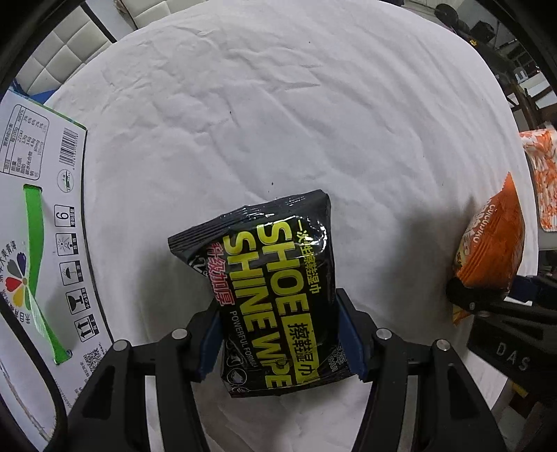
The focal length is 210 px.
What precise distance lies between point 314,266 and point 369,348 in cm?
3.8

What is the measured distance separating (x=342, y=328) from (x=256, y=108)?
11.4 cm

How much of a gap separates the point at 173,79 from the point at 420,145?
0.153 m

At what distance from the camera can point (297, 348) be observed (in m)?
0.088

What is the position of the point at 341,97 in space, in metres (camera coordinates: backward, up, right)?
(-0.095, 0.075, 0.034)

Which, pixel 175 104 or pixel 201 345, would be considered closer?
pixel 201 345

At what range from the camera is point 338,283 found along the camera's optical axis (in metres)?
0.100

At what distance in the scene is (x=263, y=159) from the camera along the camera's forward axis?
9.8cm

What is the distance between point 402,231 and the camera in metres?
0.098

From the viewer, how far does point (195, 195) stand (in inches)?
3.90

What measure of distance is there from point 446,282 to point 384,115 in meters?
0.106

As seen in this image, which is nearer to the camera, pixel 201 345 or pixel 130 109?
pixel 201 345

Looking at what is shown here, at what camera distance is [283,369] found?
8.9 cm

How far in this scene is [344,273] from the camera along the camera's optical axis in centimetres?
10.0

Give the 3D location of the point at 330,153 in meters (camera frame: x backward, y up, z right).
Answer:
(-0.097, 0.040, 0.025)

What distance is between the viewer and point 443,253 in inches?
3.86
